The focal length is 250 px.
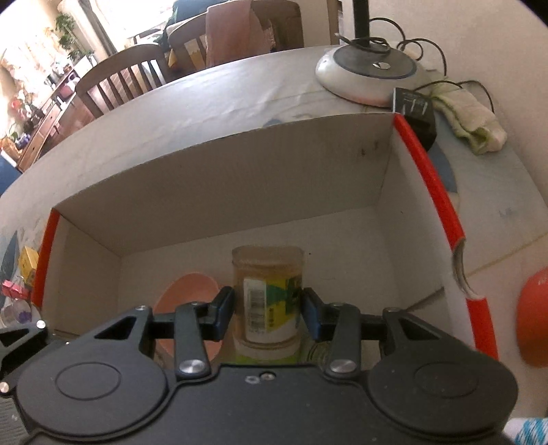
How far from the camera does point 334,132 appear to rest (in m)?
0.140

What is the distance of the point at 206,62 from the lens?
723 mm

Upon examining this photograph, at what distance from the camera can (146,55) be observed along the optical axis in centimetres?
60.9

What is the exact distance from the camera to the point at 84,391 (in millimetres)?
39

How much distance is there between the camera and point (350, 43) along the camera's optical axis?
0.294 meters

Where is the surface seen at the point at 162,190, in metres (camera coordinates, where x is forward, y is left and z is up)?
(0.167, 0.075, 0.031)

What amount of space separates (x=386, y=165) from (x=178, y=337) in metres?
0.160

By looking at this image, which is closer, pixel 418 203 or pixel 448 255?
pixel 448 255

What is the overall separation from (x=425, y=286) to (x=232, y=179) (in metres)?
0.140

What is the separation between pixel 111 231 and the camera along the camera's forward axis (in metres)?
0.199

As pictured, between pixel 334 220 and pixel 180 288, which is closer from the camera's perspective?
pixel 180 288

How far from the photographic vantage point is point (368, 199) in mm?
201

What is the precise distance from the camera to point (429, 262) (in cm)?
11.8

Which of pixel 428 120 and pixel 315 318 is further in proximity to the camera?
pixel 428 120

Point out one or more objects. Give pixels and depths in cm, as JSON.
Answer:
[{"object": "jar", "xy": [268, 291], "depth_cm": 11.3}, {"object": "open cardboard box", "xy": [219, 191], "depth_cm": 17.7}, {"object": "bench", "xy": [205, 103], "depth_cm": 34.0}]

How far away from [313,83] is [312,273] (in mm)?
275

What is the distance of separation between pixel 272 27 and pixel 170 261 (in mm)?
829

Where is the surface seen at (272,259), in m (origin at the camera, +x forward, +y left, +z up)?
(0.118, -0.002, -0.012)
